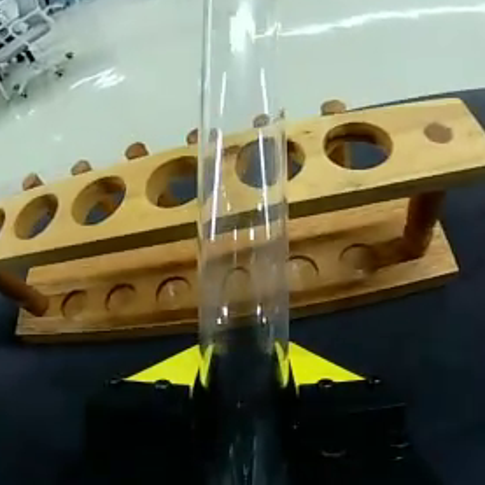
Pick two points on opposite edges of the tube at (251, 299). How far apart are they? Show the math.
Physical size ≈ 2.3 cm
Edges: (199, 299), (288, 300)
Size in pixels = sqrt((288 - 199)^2 + (300 - 299)^2) = 89 px
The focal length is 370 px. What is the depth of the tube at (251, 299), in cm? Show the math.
Distance from the camera = focal length * physical size / size in pixels = 370 * 2.3 / 89 = 9.6 cm
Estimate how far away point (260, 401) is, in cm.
8.4
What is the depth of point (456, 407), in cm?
12.5
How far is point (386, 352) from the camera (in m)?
0.148
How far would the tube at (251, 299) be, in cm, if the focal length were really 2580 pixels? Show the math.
Distance from the camera = focal length * physical size / size in pixels = 2580 * 2.3 / 89 = 66.7 cm
